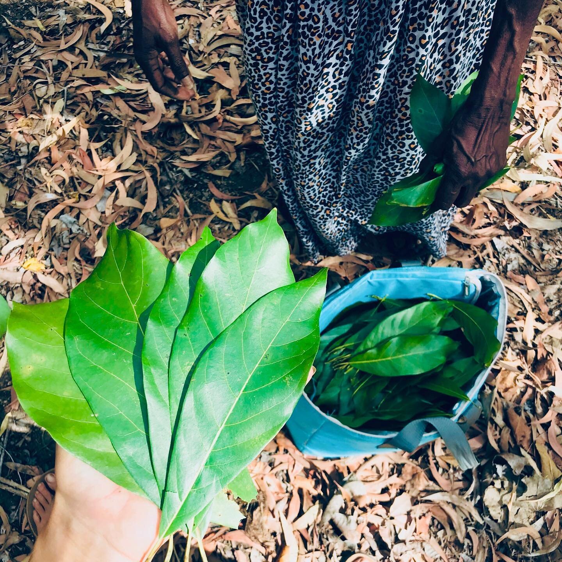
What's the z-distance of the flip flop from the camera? Approximately 890 millimeters.
